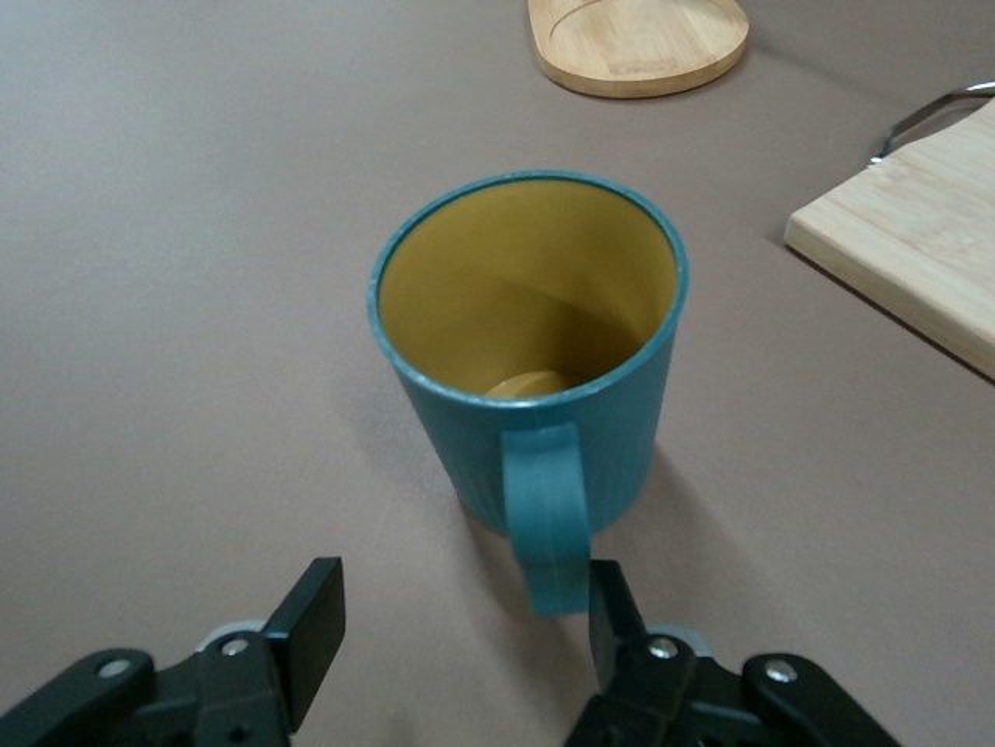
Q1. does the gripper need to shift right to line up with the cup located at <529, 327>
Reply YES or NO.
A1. YES

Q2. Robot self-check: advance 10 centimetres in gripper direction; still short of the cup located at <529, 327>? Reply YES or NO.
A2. NO

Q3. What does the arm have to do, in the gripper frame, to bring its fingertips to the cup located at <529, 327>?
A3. right by 2.0 centimetres; up by 7.6 centimetres; forward by 6.6 centimetres

